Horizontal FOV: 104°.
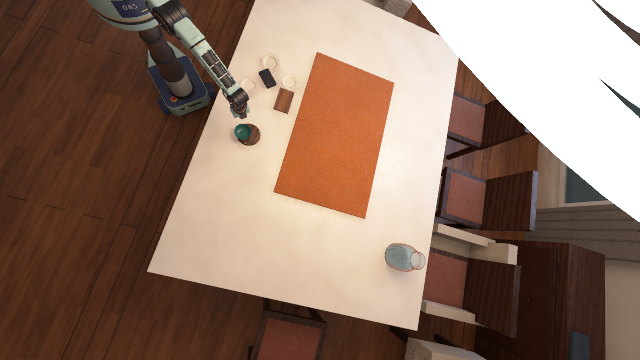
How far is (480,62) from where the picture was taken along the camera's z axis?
0.539 feet

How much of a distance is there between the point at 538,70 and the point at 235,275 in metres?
1.545

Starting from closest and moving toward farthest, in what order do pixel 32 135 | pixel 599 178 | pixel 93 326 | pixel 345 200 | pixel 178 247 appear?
pixel 599 178 < pixel 178 247 < pixel 345 200 < pixel 93 326 < pixel 32 135

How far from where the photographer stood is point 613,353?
2.066 metres

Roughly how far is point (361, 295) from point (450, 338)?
157.7cm

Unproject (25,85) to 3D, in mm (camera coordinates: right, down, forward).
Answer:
(-2351, -754, 2017)

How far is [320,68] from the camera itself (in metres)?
1.773

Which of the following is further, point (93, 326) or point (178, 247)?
point (93, 326)

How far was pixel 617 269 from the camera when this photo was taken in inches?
86.21

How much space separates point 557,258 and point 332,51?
7.908ft

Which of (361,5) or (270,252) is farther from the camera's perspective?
(361,5)

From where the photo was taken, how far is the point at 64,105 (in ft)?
6.741

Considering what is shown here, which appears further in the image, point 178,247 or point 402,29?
point 402,29

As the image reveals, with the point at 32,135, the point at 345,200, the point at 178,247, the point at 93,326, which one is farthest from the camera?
the point at 32,135

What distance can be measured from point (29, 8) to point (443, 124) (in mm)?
3541

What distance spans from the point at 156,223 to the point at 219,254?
0.987 metres

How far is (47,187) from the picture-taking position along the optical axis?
1.933 metres

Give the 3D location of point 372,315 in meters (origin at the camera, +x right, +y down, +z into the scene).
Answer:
(0.326, 0.842, 1.571)

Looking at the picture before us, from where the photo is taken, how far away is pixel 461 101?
7.889 feet

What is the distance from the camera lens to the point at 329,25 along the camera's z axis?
6.129 feet

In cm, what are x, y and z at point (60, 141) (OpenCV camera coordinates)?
(-205.9, -30.6, 200.5)

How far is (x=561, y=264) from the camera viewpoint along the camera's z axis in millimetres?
2009

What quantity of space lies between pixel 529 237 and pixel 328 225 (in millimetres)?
2594
